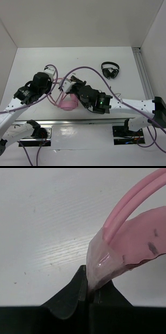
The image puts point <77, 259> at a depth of 355 millimetres.
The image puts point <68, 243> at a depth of 358 millimetres.
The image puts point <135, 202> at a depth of 107 millimetres.
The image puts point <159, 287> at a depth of 325 millimetres.
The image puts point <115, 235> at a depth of 107 millimetres.
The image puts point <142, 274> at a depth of 331 millimetres.
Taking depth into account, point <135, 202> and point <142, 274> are 242 millimetres apart.
